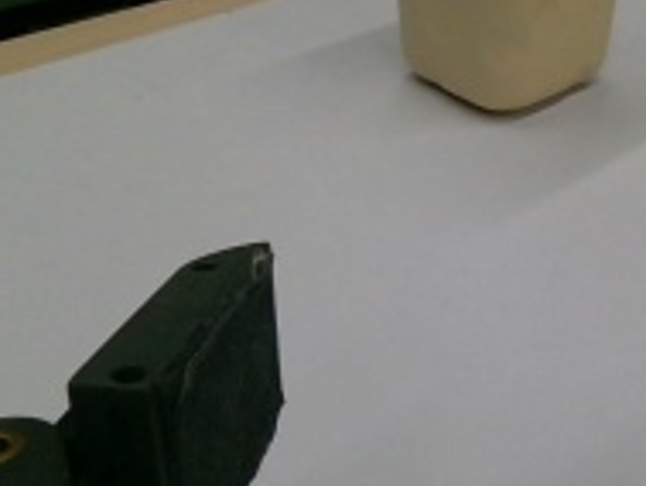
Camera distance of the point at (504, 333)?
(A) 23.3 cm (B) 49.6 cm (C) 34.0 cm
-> A
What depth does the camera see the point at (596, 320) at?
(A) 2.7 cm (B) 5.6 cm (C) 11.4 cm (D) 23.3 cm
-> D
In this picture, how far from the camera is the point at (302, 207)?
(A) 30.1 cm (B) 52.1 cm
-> A
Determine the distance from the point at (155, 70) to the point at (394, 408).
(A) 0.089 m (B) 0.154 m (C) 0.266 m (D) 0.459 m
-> C
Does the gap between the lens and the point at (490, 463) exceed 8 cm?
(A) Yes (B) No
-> A
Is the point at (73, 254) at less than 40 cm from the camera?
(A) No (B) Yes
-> B
